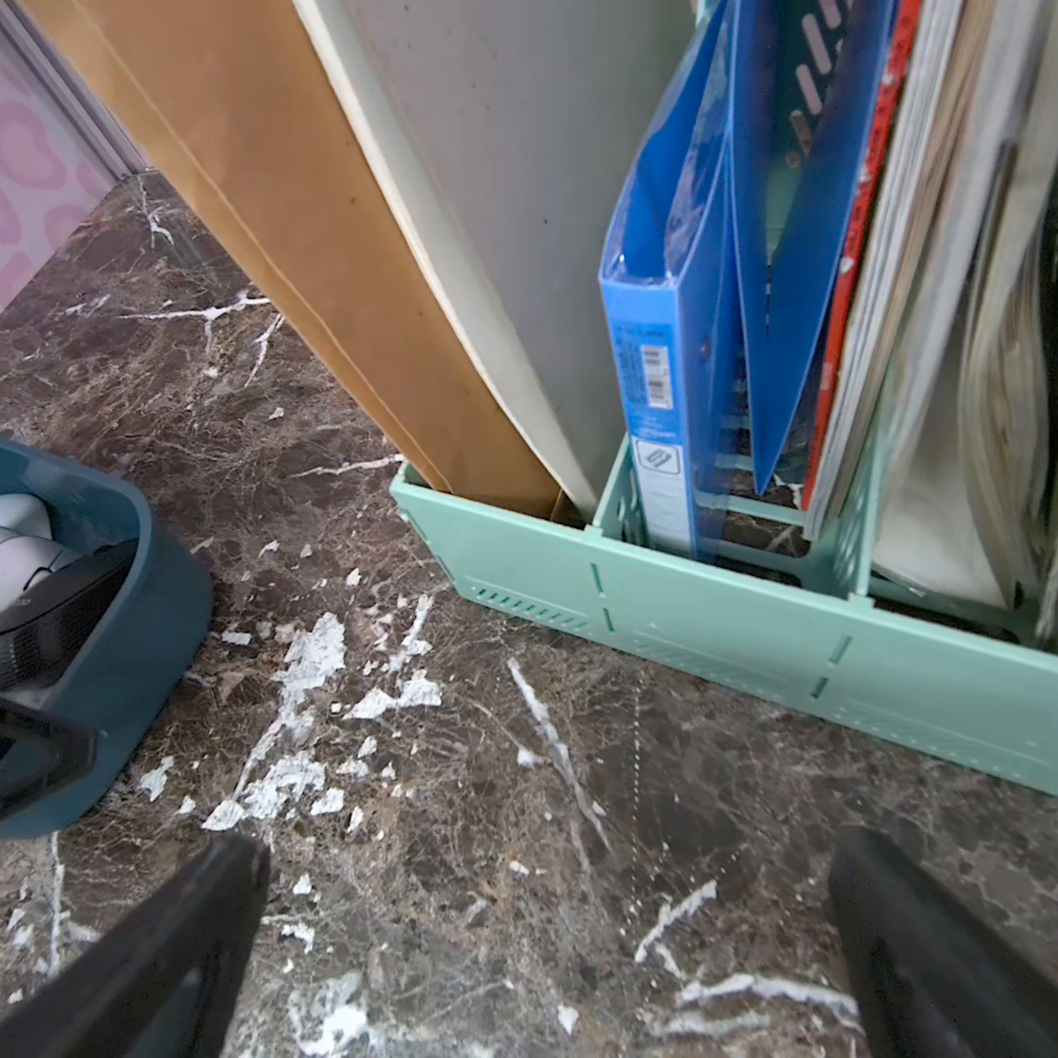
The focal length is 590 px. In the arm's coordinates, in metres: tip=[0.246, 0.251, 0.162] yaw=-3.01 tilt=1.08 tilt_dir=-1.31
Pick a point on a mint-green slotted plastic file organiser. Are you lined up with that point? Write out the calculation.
Mint-green slotted plastic file organiser: at (890, 678)
Where the gripper would land if lowered straight down: (637, 924)
Gap right in the picture ≈ 0.090 m
Gap up in the picture ≈ 0.059 m
Picture right, in the arm's axes = (cos(yaw), sin(yaw)) = (cos(-3.01), sin(-3.01)) = (-0.991, -0.131)
Picture up, in the arm's axes = (-sin(yaw), cos(yaw)) = (0.131, -0.991)
Move = gap right × picture right + gap up × picture up = 0.090 × (-0.991, -0.131) + 0.059 × (0.131, -0.991) = (-0.081, -0.070) m
Goal = tip + move = (0.246, 0.251) + (-0.081, -0.070) = (0.165, 0.181) m
Distance to move = √((-0.081)² + (-0.070)²) = 0.107 m
Lined up (within 0.02 m)? 0.107 ≥ 0.02, so no
